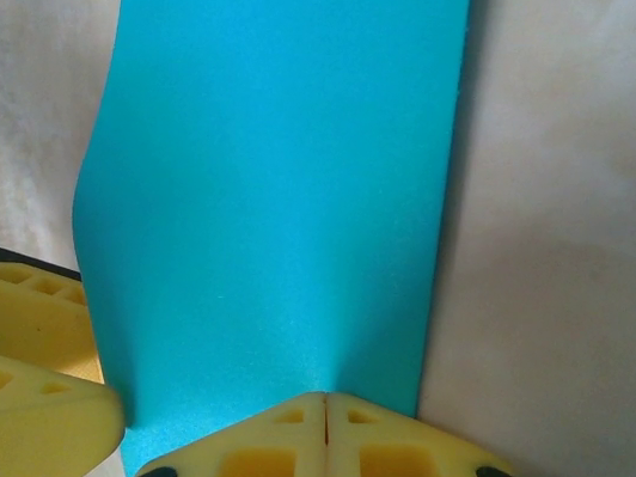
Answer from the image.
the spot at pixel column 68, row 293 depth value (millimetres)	148
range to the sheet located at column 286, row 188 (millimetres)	89
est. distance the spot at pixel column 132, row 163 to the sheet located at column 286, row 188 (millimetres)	56
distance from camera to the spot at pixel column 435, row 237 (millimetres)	69
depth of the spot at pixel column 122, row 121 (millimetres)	124
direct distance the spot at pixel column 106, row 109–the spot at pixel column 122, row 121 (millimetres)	7
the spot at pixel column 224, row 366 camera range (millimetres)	114
